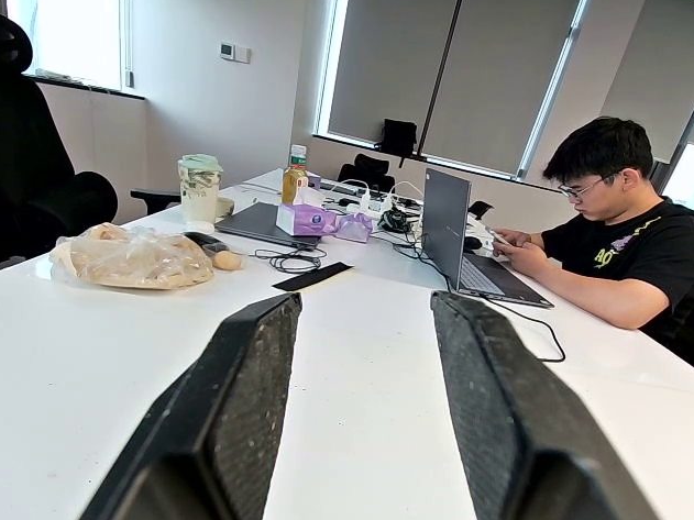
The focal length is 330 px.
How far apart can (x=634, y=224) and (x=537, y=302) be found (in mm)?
418

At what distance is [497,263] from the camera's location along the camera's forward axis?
1000 millimetres

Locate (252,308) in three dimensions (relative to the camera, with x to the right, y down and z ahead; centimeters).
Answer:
(-2.3, 1.2, 8.3)

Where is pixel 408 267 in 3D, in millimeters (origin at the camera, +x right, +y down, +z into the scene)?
(154, 20, 824)

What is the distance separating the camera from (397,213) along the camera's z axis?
1.122 meters

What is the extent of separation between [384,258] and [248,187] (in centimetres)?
67.9

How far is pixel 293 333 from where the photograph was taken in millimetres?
94

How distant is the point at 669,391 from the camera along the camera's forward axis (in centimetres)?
50.5

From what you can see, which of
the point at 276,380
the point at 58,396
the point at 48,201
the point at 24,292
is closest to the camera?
the point at 276,380

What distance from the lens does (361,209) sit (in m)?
1.204

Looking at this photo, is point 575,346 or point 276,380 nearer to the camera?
point 276,380

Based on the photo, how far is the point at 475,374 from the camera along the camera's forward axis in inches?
2.57

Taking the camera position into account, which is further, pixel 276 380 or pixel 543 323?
pixel 543 323

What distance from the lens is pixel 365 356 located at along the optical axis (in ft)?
1.432

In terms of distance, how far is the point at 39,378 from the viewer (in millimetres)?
307

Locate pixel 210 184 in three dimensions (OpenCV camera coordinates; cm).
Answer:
(-29.8, -16.5, 75.6)

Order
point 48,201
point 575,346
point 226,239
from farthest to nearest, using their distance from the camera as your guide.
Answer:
1. point 48,201
2. point 226,239
3. point 575,346

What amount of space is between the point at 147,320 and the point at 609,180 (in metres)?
1.097

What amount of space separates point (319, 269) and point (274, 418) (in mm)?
609

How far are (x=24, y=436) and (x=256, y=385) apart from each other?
0.315m

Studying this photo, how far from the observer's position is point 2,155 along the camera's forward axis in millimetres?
940

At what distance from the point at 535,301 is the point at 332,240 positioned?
51.7cm

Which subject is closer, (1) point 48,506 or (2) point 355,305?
(1) point 48,506
